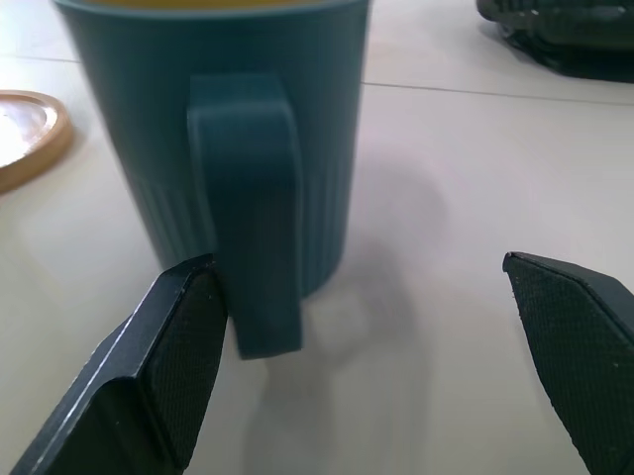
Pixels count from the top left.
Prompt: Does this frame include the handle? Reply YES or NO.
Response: YES.

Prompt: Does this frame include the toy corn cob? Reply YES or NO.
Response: NO.

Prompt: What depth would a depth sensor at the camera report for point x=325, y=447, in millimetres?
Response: 95mm.

